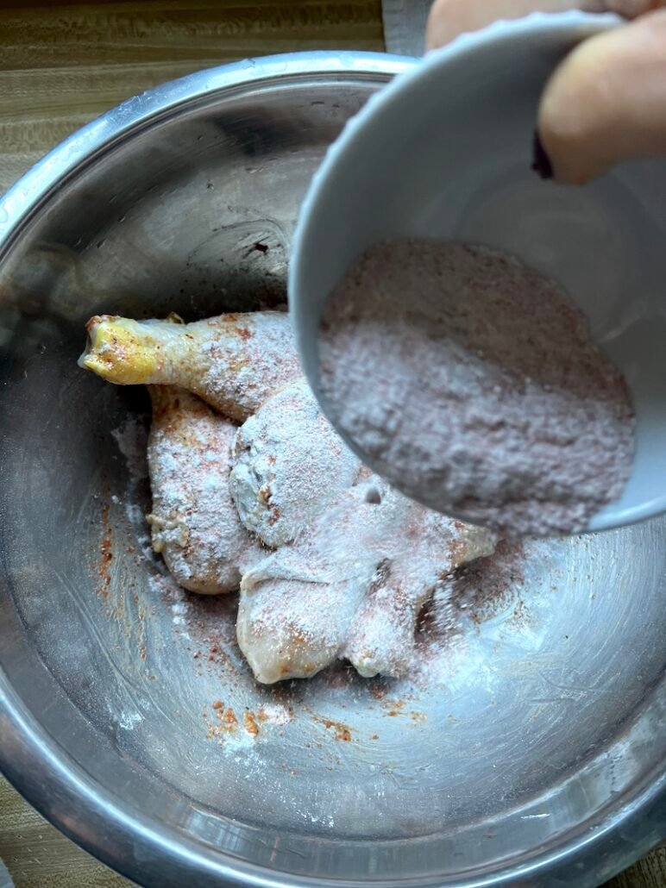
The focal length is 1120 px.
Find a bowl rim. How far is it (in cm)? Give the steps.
Location: (349, 155)
Edge pixels: (424, 503), (430, 53)
Size in pixels = √((430 - 424)² + (503 - 53)²) = 450 px
Real size ≈ 10.0 cm
Distance from the camera = focal length · real size / size in pixels = 1120 · 10.0 / 450 = 24.9 cm
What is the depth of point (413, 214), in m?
0.278
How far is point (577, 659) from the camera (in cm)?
36.7
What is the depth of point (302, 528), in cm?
37.0
